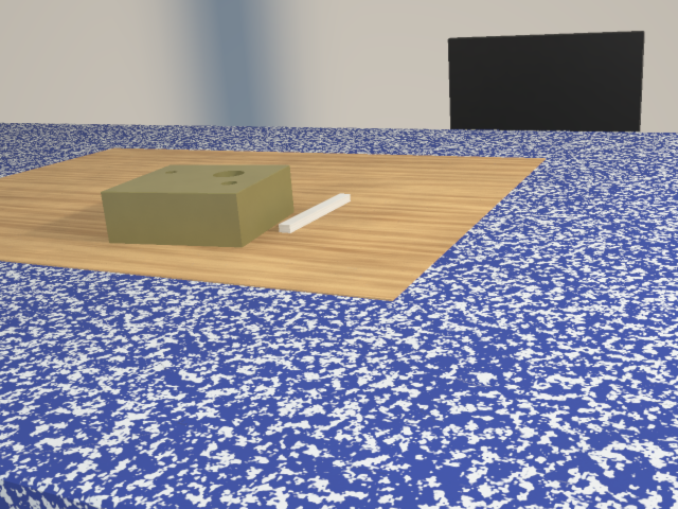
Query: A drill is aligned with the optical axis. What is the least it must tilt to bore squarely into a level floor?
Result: 72°.
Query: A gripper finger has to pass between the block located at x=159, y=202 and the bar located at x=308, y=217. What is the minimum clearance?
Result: 1.1 centimetres.
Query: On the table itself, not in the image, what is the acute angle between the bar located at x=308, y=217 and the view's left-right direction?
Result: 62°.
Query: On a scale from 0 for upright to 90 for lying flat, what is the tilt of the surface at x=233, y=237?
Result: 0°.
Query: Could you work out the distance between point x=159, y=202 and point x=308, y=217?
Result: 10.4 centimetres.
